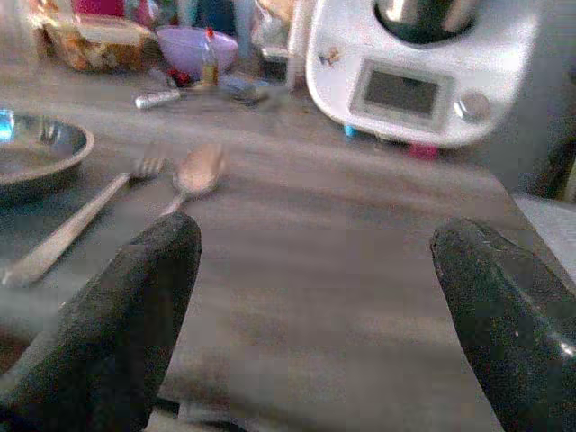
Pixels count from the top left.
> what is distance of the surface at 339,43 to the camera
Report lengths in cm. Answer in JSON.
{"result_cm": 48.1}
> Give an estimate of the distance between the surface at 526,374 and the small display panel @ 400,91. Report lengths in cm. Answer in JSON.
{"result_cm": 44.1}
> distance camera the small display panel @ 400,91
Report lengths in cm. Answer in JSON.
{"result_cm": 45.4}
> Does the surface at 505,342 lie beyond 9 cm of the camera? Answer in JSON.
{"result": false}
